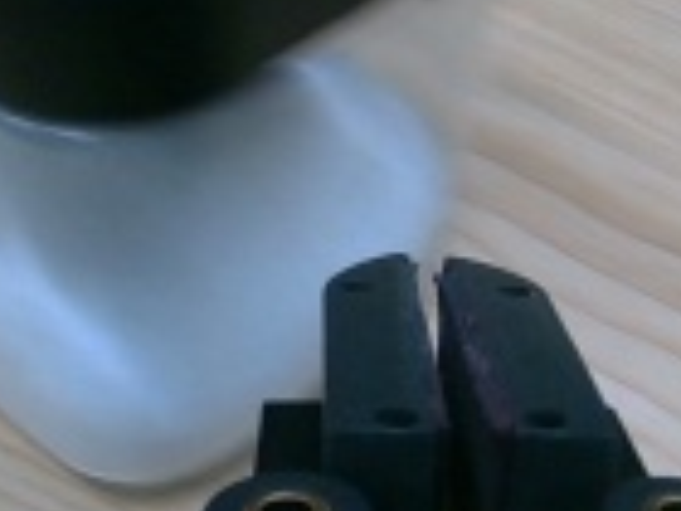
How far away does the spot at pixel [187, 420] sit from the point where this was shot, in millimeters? 138 mm
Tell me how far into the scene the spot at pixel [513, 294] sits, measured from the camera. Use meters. 0.099 m
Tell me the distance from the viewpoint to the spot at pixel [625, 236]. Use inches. 7.2 in
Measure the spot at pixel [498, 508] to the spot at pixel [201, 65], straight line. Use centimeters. 4.3 cm
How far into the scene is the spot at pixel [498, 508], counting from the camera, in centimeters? 7.6 cm
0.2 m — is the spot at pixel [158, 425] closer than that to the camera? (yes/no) yes
